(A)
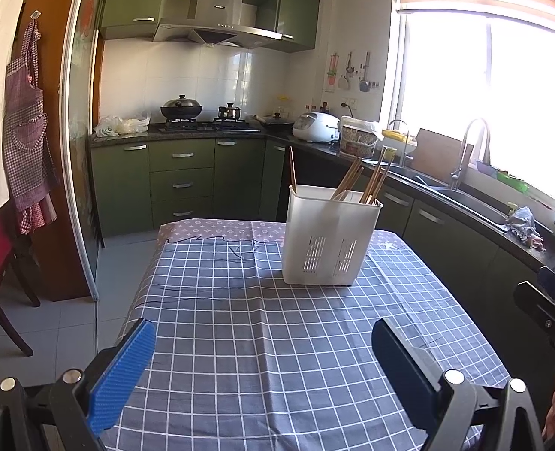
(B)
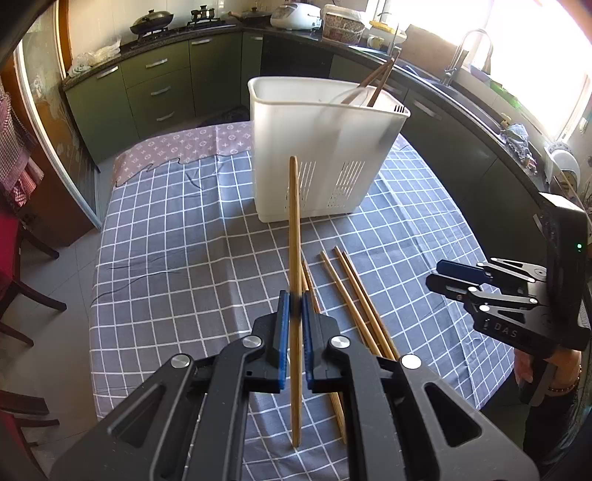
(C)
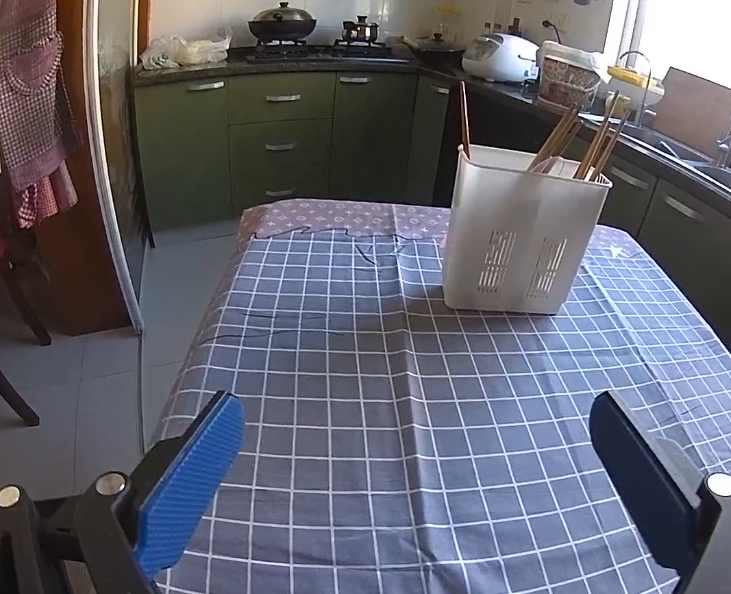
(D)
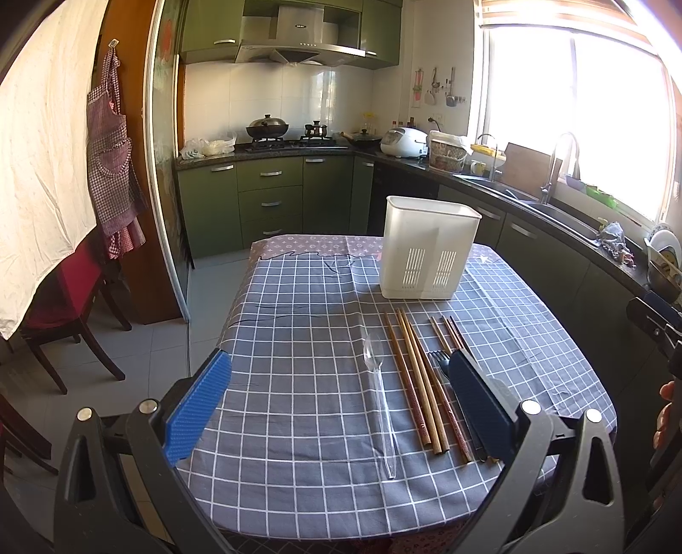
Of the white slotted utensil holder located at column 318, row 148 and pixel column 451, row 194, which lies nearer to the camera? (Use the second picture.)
the white slotted utensil holder located at column 318, row 148

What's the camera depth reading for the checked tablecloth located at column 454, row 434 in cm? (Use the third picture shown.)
30.7 cm

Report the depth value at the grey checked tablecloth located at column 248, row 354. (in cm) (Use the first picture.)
30.1 cm

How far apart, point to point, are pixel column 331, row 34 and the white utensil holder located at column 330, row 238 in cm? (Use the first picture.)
228.6 cm

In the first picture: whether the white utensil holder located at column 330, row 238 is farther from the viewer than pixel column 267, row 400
yes

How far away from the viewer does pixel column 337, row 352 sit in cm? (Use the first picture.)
31.8 cm

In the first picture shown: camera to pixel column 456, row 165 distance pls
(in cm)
121.8 cm

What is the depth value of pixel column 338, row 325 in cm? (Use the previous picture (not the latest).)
40.4 cm

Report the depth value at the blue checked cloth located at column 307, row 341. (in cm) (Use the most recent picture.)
34.5 cm

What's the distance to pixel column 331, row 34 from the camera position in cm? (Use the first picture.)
185.3 cm

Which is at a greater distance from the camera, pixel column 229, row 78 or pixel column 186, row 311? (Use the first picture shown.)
pixel column 229, row 78

